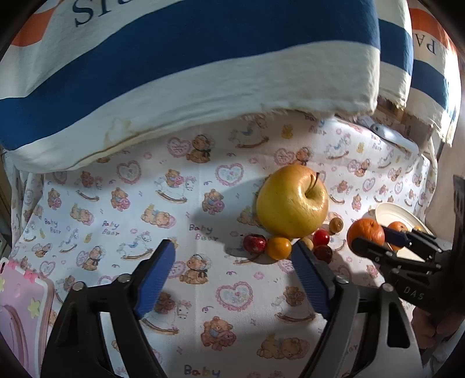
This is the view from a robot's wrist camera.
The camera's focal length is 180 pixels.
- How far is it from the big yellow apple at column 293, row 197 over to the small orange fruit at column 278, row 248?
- 5.7cm
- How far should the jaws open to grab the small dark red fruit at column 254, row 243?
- 2.6cm
